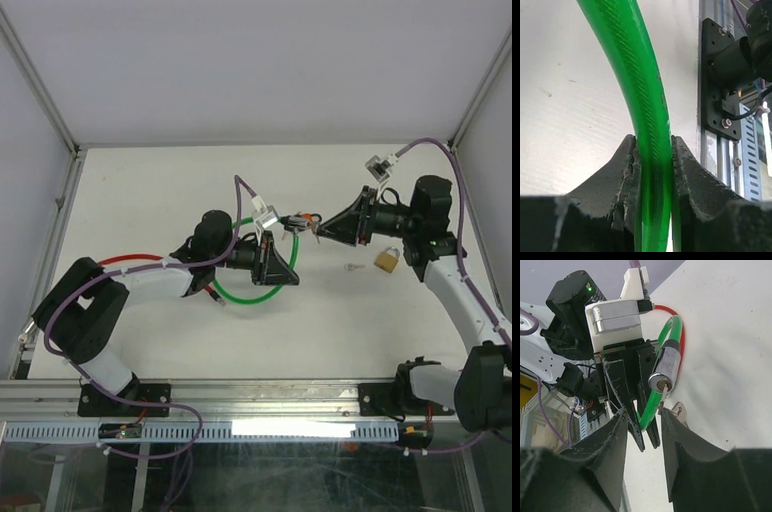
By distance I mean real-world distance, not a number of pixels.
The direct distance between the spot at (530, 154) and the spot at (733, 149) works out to 27.3 cm.
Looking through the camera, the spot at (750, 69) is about 40.3 cm away.
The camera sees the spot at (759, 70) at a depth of 38.3 cm.
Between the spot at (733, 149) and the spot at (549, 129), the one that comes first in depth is the spot at (549, 129).
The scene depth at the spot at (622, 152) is 11.9 cm.
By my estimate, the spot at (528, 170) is 25.9 cm from the camera.
